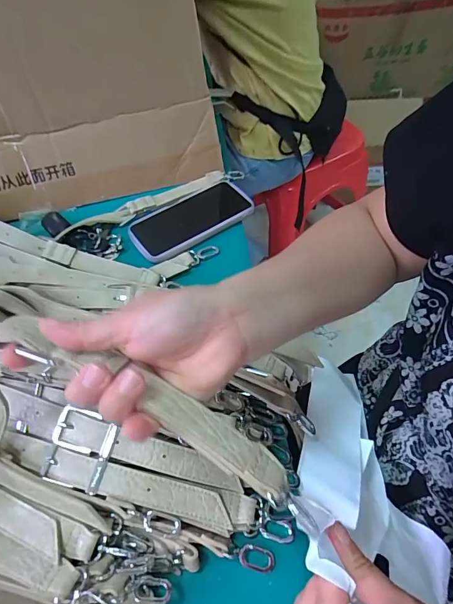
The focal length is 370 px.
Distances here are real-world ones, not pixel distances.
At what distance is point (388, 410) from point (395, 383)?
0.122 ft

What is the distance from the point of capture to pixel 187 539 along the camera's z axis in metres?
0.292

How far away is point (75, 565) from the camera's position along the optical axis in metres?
0.276

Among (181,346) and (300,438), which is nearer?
(181,346)

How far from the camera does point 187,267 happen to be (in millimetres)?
478

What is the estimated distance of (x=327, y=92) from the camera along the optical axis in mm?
858

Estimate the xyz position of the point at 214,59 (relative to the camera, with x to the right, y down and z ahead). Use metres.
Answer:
(-0.023, -0.469, 0.739)

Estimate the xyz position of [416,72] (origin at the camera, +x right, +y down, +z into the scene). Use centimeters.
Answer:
(64.6, -77.9, 127.6)

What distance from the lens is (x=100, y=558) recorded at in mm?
285

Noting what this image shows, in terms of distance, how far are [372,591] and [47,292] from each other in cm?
40.2

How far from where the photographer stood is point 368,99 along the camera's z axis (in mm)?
1346

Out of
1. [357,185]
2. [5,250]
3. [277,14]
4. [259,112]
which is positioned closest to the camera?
[5,250]

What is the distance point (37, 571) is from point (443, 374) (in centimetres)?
32.9

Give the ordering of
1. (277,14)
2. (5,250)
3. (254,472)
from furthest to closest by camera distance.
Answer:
1. (277,14)
2. (5,250)
3. (254,472)

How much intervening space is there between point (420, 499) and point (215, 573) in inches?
8.21

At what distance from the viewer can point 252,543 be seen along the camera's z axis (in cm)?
30.4

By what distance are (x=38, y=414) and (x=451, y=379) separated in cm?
32.7

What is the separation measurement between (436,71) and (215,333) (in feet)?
5.037

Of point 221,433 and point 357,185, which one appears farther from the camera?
point 357,185

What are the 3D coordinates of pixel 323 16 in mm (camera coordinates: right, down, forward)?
(284, -826, 1101)

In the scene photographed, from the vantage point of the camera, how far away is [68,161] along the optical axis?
0.556 meters

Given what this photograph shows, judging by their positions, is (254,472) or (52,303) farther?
(52,303)

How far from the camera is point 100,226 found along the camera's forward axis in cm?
54.2
